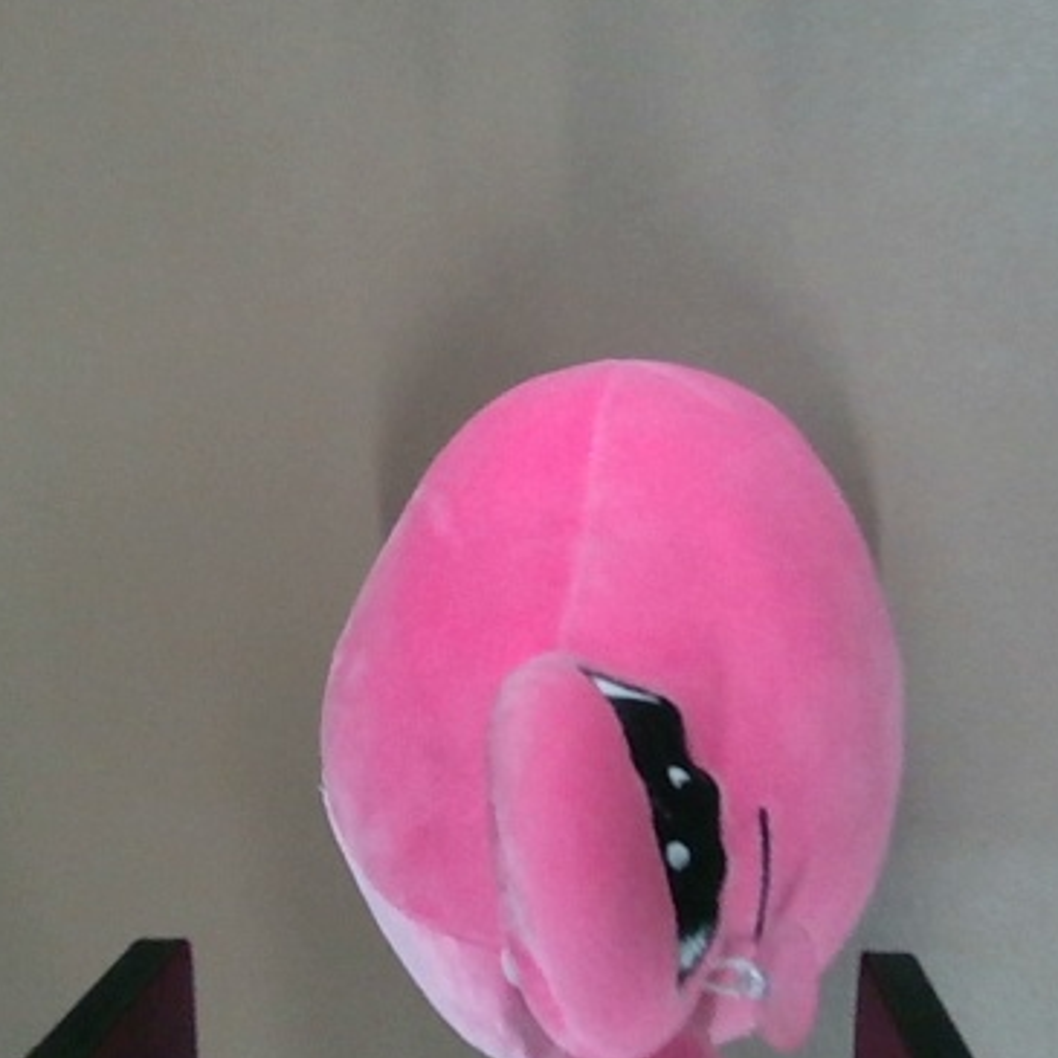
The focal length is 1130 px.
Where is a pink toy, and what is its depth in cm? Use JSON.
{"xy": [604, 757], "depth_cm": 16.1}
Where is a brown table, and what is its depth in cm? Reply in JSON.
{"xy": [10, 323], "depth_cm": 37.5}
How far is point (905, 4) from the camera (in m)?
0.29
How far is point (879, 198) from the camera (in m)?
0.30
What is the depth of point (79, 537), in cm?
38.9
